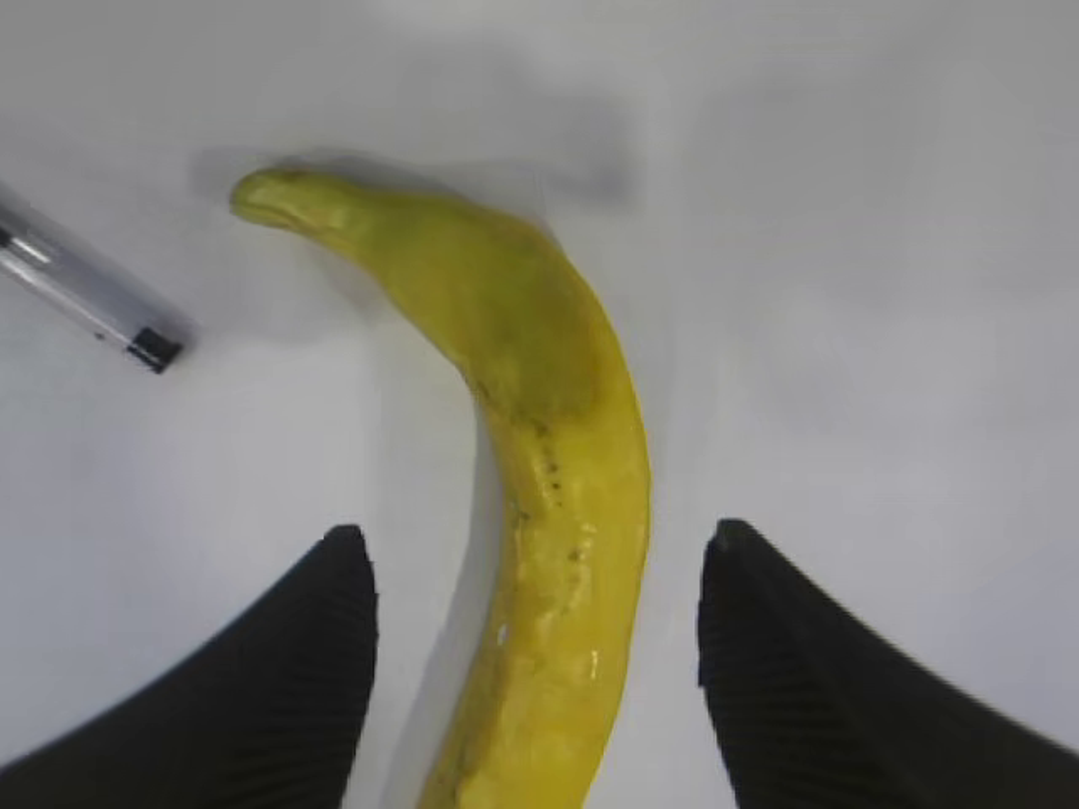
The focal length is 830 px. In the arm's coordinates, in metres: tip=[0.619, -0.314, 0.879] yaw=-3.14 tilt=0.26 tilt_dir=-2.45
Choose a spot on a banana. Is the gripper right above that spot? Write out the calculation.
Banana: pixel (557, 457)
Spot straight below the gripper: (475, 421)
Offset right in the picture: about 0.014 m
Offset up in the picture: about -0.004 m
Picture right, in the arm's axes = (cos(yaw), sin(yaw)) = (cos(-3.14), sin(-3.14)) = (-1.000, -0.002)
Picture up, in the arm's axes = (-sin(yaw), cos(yaw)) = (0.002, -1.000)
Move = offset right * picture right + offset up * picture up = 0.014 * (-1.000, -0.002) + (-0.004) * (0.002, -1.000) = (-0.014, 0.004) m
Goal = tip + move = (0.619, -0.314) + (-0.014, 0.004) = (0.605, -0.310) m
Length of the move = sqrt((-0.014)^2 + 0.004^2) = 0.015 m
Lined up (within 0.02 m)? 0.015 < 0.02, so yes
